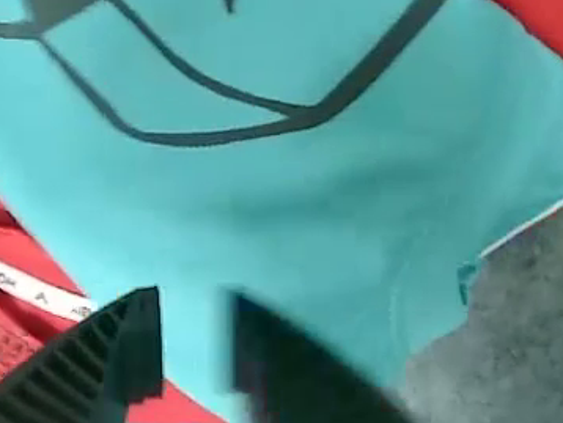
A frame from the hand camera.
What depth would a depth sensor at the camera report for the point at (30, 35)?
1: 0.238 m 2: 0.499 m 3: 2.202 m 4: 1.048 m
1
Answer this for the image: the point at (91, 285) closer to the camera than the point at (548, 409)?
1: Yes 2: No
1
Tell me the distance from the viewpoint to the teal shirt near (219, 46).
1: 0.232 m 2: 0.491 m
1
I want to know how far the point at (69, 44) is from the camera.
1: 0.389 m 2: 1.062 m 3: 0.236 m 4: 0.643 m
3
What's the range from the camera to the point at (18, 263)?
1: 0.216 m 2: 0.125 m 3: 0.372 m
1
